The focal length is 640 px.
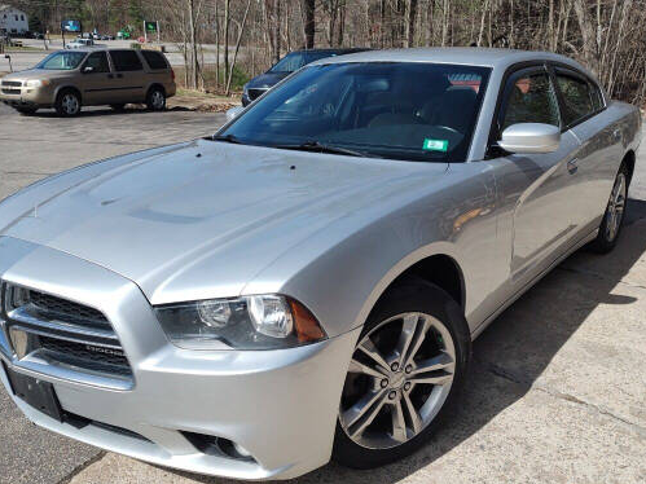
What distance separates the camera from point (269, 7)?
24573mm

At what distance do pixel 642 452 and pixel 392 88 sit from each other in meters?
2.11

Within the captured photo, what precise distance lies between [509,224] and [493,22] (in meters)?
20.2

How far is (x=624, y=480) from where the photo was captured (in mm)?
2323

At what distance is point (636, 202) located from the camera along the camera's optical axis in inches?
264

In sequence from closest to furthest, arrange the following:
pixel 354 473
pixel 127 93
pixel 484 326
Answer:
pixel 354 473, pixel 484 326, pixel 127 93

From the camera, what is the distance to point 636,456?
2.46 meters

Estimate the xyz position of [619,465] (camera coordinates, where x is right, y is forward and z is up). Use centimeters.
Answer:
(116, 241, -87)

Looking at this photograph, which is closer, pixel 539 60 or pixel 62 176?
pixel 62 176

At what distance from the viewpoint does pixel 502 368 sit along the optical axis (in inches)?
125

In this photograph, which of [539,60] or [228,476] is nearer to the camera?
[228,476]

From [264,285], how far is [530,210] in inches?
70.4

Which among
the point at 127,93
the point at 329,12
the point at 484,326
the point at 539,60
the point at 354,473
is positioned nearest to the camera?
the point at 354,473

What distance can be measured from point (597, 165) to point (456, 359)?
2.24m

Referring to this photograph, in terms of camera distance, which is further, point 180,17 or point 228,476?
point 180,17

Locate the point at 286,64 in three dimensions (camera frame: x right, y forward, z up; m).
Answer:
(-0.79, 14.33, 3.93)

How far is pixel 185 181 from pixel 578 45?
22064 millimetres

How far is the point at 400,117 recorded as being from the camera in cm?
321

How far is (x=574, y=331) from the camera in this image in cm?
359

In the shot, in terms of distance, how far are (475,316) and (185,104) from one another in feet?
59.3

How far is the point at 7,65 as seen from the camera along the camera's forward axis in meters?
38.3

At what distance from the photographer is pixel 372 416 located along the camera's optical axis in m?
2.31

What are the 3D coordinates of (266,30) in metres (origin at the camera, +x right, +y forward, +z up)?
(-2.27, 26.16, 8.52)
